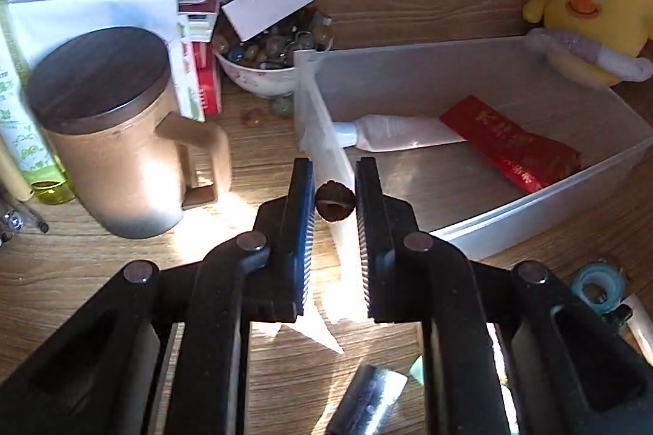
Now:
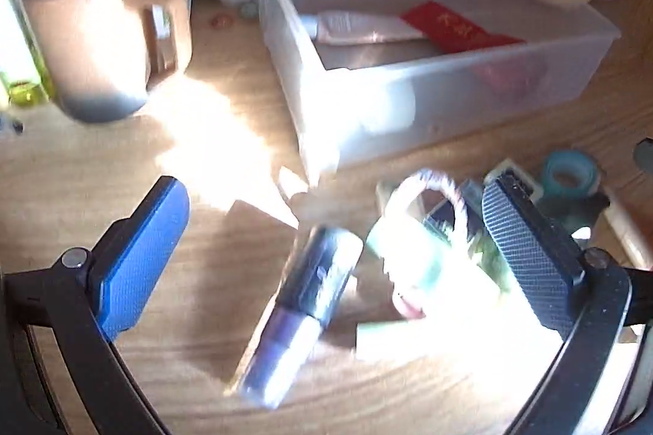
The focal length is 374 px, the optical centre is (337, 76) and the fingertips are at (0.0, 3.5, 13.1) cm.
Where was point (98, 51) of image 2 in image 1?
[129, 182]
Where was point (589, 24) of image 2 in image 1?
[624, 121]
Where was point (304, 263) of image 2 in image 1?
[354, 400]
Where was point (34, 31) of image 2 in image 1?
[57, 150]
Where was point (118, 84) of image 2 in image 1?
[151, 206]
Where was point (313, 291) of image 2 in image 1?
[363, 424]
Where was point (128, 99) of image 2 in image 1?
[162, 217]
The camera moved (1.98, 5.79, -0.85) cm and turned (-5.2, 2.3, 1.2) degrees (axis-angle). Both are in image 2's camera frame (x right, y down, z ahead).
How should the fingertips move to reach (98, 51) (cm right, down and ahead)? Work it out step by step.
Match in image 1: (129, 182)
Lens distortion: too large to triangulate
Depth by eye ≈ 18.3 cm
Right of the camera ≈ -13.8 cm
Down from the camera ≈ -1.4 cm
Offset = (right, down, depth) − fingertips = (-13.8, -1.4, 18.3) − (0.0, 3.5, 13.1) = (-13.8, -4.9, 5.2) cm
If I closed now, would that point be between the fingertips? no
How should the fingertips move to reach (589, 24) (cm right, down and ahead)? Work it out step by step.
Match in image 1: (624, 121)
Lens distortion: too large to triangulate
Depth by eye ≈ 26.3 cm
Right of the camera ≈ 21.5 cm
Down from the camera ≈ -4.4 cm
Offset = (right, down, depth) − fingertips = (21.5, -4.4, 26.3) − (0.0, 3.5, 13.1) = (21.5, -7.9, 13.2) cm
If I closed now, would that point be between the fingertips? no
